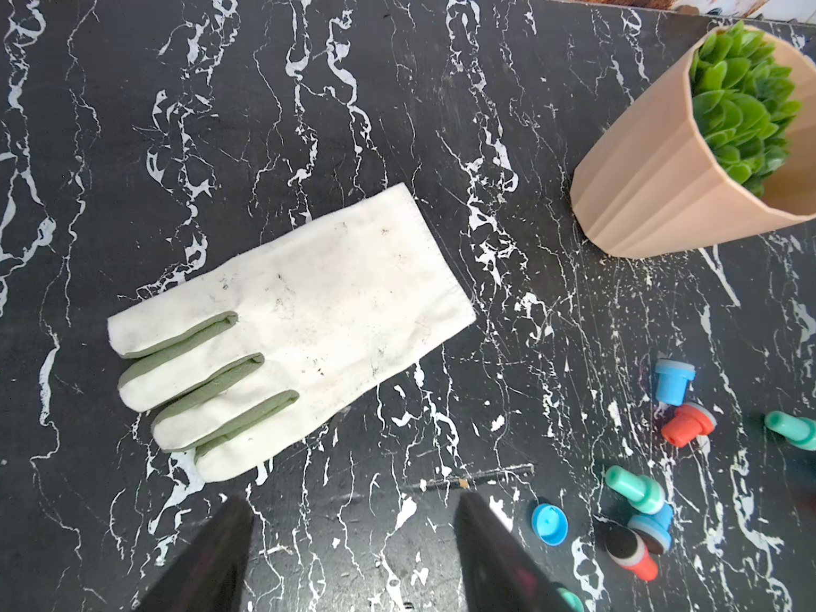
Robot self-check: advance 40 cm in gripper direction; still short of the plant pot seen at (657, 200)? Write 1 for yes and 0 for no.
0
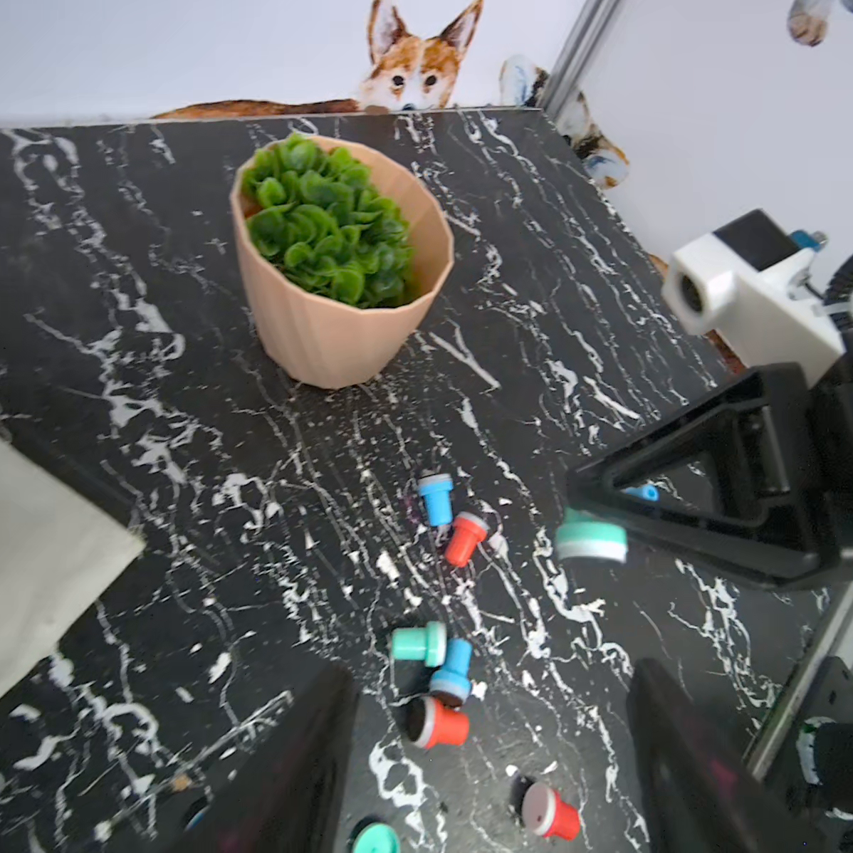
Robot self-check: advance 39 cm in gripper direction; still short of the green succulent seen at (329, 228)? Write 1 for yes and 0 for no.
0
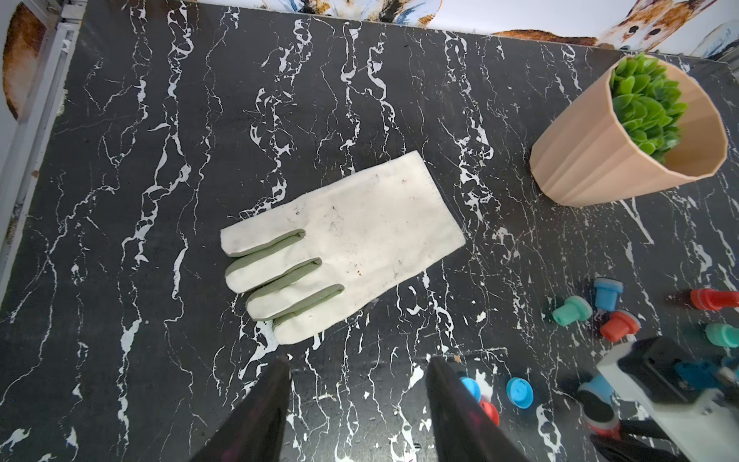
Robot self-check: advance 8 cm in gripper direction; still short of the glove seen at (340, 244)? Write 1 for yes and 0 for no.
1
